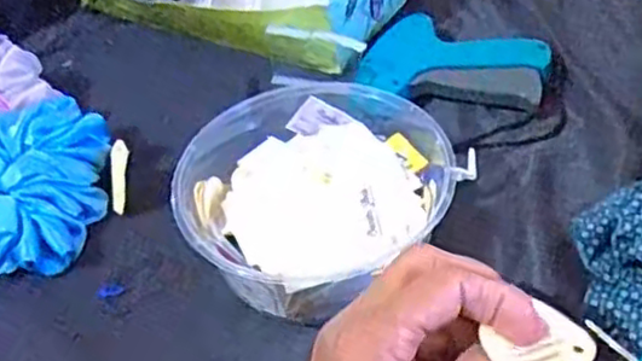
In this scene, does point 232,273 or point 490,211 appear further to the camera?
point 490,211

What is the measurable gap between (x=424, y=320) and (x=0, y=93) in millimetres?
347

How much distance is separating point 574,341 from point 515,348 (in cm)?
2.5

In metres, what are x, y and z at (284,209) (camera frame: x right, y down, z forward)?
(-0.019, 0.015, 0.419)

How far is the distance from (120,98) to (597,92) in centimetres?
34.8

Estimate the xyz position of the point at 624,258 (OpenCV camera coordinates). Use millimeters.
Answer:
(148, 38, 386)

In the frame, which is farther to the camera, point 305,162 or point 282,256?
point 305,162

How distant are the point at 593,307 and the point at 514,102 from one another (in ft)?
0.563

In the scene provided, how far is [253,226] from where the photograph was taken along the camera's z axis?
416 millimetres

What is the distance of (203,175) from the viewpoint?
43.4 centimetres

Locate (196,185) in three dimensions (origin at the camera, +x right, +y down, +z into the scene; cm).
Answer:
(-6.7, 0.2, 42.9)

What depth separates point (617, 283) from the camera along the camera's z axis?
1.247 feet

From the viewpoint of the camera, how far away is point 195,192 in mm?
427

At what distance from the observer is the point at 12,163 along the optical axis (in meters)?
0.464

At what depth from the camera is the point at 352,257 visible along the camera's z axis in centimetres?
38.6

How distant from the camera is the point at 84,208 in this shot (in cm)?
47.4

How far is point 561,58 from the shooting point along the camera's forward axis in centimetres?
53.9

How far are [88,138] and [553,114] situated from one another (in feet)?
0.960

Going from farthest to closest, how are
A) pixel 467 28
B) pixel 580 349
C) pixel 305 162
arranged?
pixel 467 28, pixel 305 162, pixel 580 349

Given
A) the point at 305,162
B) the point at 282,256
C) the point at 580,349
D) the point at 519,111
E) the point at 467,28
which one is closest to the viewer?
the point at 580,349

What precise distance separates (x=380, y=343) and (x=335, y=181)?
5.96 inches

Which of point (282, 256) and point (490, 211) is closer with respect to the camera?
point (282, 256)

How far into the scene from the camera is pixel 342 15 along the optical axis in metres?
0.536
